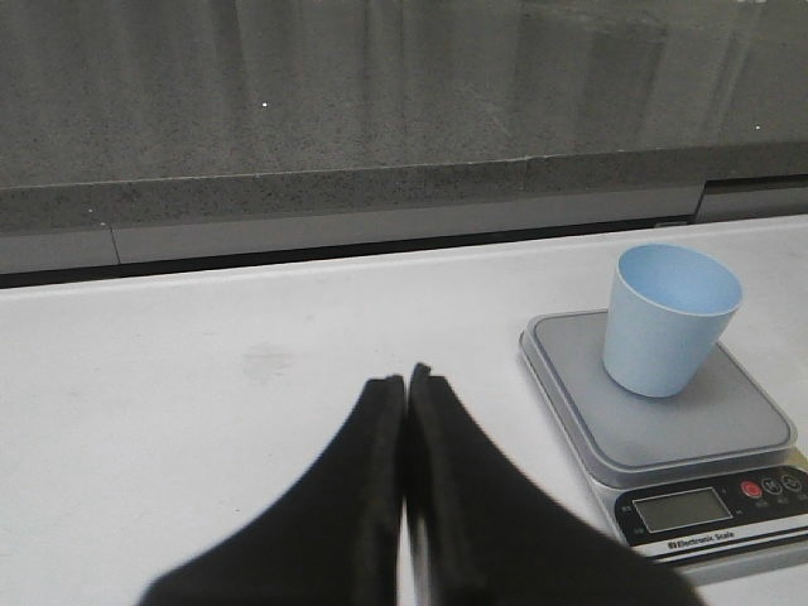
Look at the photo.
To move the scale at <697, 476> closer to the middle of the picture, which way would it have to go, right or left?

left

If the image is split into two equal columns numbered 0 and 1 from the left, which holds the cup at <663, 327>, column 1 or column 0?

column 1

